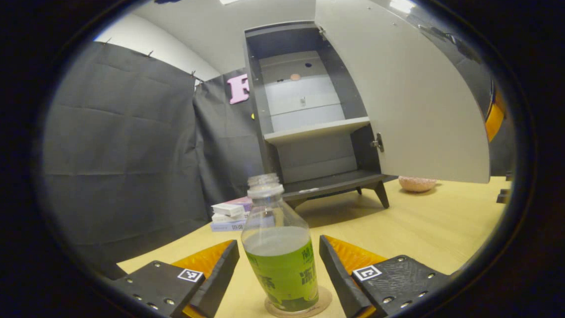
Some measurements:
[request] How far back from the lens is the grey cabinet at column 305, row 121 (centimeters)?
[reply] 77.3 centimeters.
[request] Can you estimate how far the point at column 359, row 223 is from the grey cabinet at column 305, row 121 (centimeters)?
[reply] 58.3 centimeters.
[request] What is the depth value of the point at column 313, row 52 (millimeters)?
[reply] 800 millimeters.
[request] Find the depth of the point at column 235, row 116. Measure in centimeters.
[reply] 124.1 centimeters.
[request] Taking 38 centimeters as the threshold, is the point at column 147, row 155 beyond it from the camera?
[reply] Yes.
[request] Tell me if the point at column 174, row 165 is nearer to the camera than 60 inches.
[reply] Yes.
